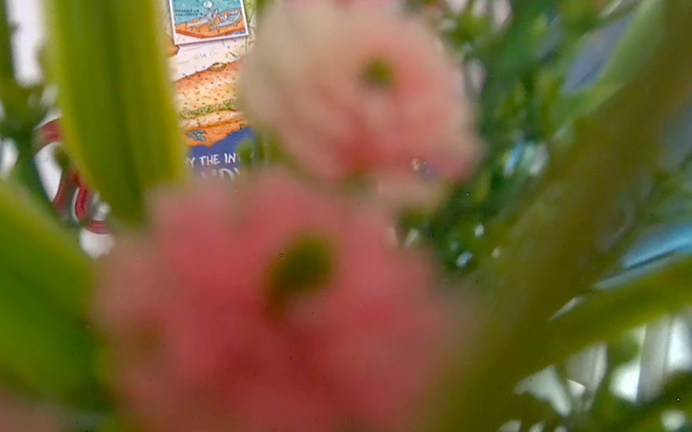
Query: how far away is the point at (235, 27) from the camera in this shot
In mm, please.
Result: Approx. 250 millimetres
Query: I'm wondering how far the point at (231, 62) is from the point at (222, 93). In mm, please.
Result: Approx. 17 millimetres
Query: How far is the point at (222, 93) from me, looking through this camera (mm)?
Result: Approx. 236 millimetres
Query: Estimate the camera's range to the point at (223, 105). In mm, please.
Result: Approx. 233 millimetres
Query: From the camera, how far is the point at (231, 62) (mm)?
Result: Approx. 243 millimetres
Query: If you measured straight from the point at (223, 105) to the point at (235, 27) with a ruler, what would you get (mm)?
Result: Approx. 43 millimetres
